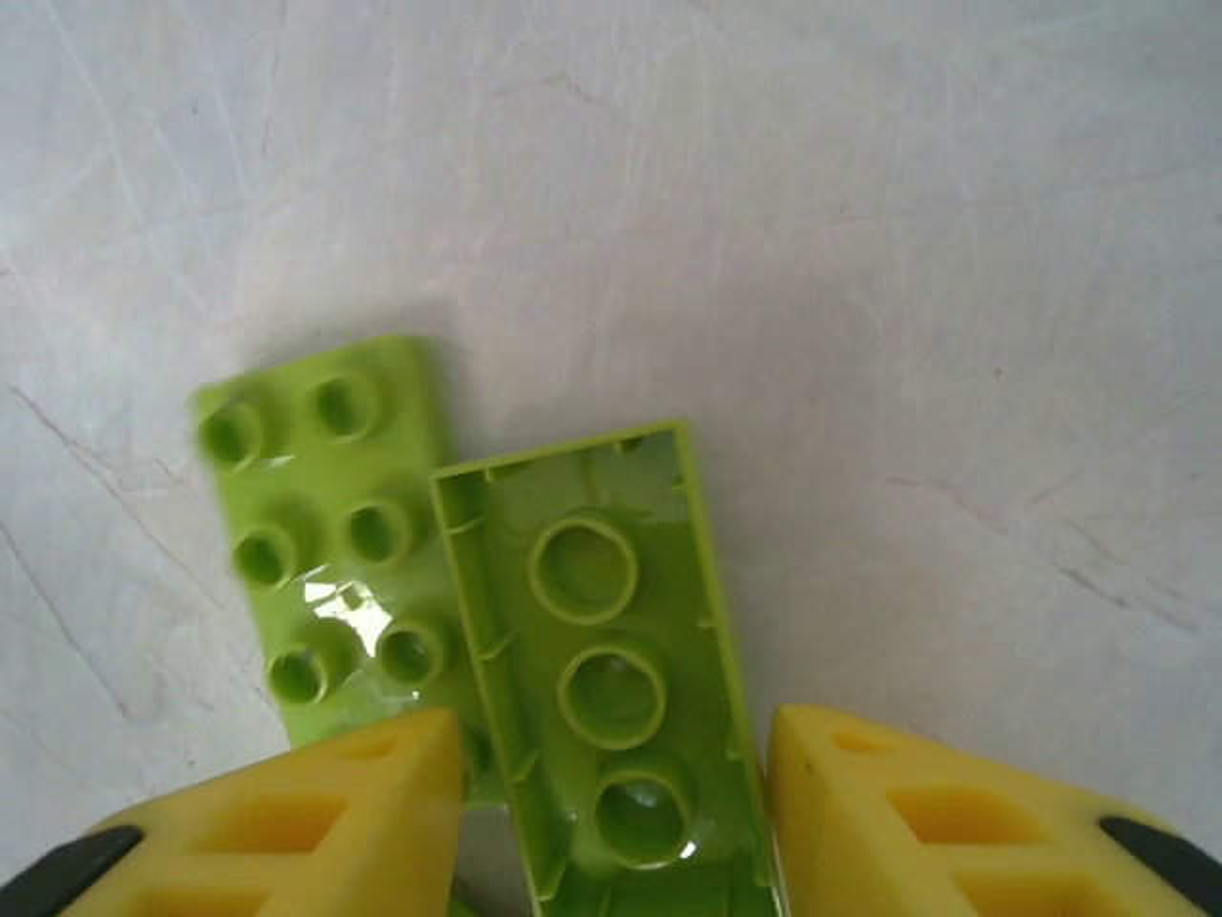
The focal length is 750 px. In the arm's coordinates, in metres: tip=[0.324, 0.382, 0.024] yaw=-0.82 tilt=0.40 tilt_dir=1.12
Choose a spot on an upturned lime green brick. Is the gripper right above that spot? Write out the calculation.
Upturned lime green brick: pixel (594, 612)
Where the gripper would land: (614, 742)
Error right in the picture ≈ -0.003 m
Error up in the picture ≈ 0.016 m
Picture right, in the arm's axes = (cos(yaw), sin(yaw)) = (cos(-0.82), sin(-0.82)) = (0.682, -0.731)
Picture up, in the arm's axes = (-sin(yaw), cos(yaw)) = (0.731, 0.682)
Move = error right × picture right + error up × picture up = -0.003 × (0.682, -0.731) + 0.016 × (0.731, 0.682) = (0.010, 0.013) m
Goal = tip + move = (0.324, 0.382) + (0.010, 0.013) = (0.334, 0.395) m
Length of the move = √(0.010² + 0.013²) = 0.016 m
Lined up (within 0.02 m)? 0.016 < 0.02, so yes
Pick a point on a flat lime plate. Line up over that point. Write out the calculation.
Flat lime plate: pixel (317, 518)
Where the gripper would land: (614, 742)
Error right in the picture ≈ -0.040 m
Error up in the picture ≈ 0.026 m
Picture right, in the arm's axes = (cos(yaw), sin(yaw)) = (cos(-0.82), sin(-0.82)) = (0.682, -0.731)
Picture up, in the arm's axes = (-sin(yaw), cos(yaw)) = (0.731, 0.682)
Move = error right × picture right + error up × picture up = -0.040 × (0.682, -0.731) + 0.026 × (0.731, 0.682) = (-0.008, 0.047) m
Goal = tip + move = (0.324, 0.382) + (-0.008, 0.047) = (0.316, 0.429) m
Length of the move = √((-0.008)² + 0.047²) = 0.048 m
Lined up already (within 0.02 m)? 0.048 ≥ 0.02, so no
